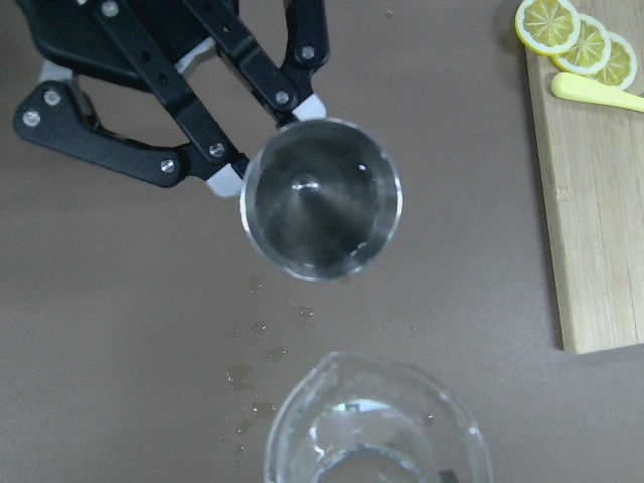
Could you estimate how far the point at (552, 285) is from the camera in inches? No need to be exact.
17 in
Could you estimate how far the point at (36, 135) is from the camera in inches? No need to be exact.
6 in
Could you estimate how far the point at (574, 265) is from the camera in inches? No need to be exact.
16 in
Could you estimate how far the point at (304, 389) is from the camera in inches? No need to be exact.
15 in
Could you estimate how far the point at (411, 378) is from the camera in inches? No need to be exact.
16 in
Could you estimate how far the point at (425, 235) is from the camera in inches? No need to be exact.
16 in
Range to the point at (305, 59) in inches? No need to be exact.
7 in
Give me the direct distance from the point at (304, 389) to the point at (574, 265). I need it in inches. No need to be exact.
10 in
